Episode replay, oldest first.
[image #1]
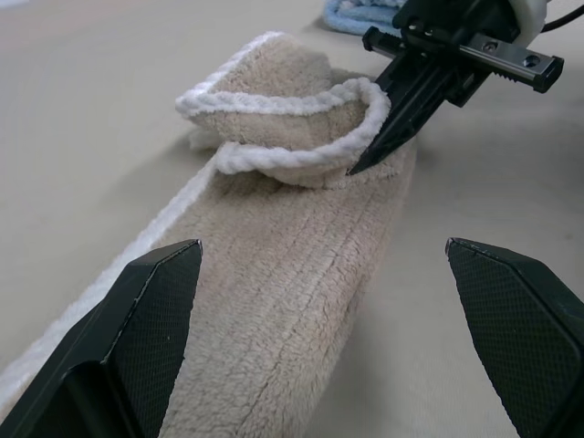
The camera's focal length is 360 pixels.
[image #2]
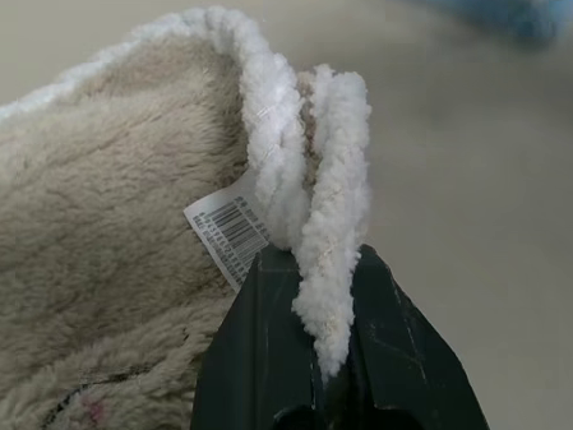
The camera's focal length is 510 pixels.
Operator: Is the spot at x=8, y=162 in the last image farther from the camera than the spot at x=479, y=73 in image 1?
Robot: no
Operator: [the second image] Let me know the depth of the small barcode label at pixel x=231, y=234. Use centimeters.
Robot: 10.5 cm
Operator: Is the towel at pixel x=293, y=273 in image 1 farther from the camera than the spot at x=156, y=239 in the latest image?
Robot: yes
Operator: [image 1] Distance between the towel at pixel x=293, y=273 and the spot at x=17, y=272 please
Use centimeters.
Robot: 13.8 cm
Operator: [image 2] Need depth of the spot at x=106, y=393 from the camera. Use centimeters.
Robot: 7.8 cm
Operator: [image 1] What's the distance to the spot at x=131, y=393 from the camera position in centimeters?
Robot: 6.2 cm
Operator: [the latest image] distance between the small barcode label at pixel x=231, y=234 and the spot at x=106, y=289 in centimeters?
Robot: 2.7 cm
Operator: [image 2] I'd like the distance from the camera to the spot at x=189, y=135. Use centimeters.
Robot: 11.3 cm
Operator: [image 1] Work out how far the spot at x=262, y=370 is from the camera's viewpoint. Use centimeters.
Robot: 11.9 cm
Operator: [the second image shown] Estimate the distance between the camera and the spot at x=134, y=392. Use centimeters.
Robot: 7.8 cm
